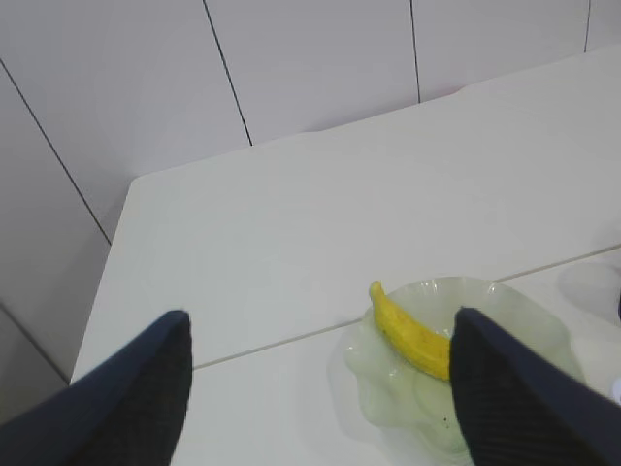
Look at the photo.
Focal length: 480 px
Question: Estimate how far from the lens the banana at (412, 335) is. A rough figure will do.
Answer: approximately 20 inches

Question: How far is the plate at (505, 302) from me, looking through this camera? A rough figure will do.
Answer: approximately 21 inches

Question: What distance separates point (61, 74) from the camera? A rough figure will do.
Answer: approximately 38 inches

Question: Is point (309, 328) nearer to the point the photo was taken from than point (310, 111)? Yes or no?
Answer: yes

Question: In this picture, how far from the camera is point (403, 374)? A rough figure will do.
Answer: approximately 21 inches

Question: What depth does the camera see point (497, 362) at? A rough figure will do.
Answer: approximately 4 inches

Question: Looking at this photo, what's the depth of point (450, 302)? A rough figure will do.
Answer: approximately 22 inches

Question: What depth does the camera see point (65, 225) at? A rough figure will do.
Answer: approximately 45 inches

